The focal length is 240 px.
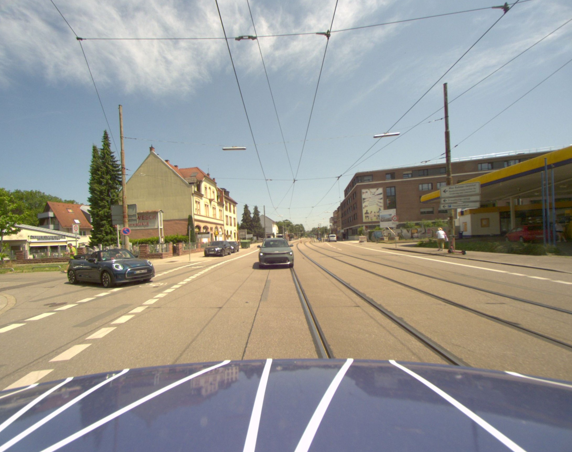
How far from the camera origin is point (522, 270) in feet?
31.9

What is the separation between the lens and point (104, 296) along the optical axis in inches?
291

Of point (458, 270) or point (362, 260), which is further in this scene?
point (362, 260)

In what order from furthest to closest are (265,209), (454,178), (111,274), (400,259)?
(265,209) > (454,178) > (400,259) > (111,274)

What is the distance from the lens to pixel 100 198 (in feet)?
111

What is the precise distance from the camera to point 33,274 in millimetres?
13982

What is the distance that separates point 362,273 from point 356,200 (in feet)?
192

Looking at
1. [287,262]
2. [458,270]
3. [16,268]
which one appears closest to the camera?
[458,270]

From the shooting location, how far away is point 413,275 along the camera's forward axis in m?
9.24

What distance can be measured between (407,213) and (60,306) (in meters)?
65.5

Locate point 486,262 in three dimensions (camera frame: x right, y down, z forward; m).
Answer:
(9.63, 1.82, 12.14)

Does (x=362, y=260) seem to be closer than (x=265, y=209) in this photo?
Yes

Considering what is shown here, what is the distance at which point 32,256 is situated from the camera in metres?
23.9

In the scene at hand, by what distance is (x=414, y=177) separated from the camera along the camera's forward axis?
60.9 metres

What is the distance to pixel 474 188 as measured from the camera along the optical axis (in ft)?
52.0

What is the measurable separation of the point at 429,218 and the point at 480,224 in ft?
105

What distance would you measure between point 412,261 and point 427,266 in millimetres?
1872

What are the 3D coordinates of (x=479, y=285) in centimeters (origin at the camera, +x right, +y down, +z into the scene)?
(561, 175, 732)

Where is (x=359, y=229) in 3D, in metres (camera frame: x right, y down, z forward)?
(18.17, 1.13, 61.73)

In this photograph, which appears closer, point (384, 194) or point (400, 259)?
point (400, 259)

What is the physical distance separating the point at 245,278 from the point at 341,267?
4859 mm

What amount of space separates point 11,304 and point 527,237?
98.4 feet

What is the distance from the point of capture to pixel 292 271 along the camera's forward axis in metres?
11.7
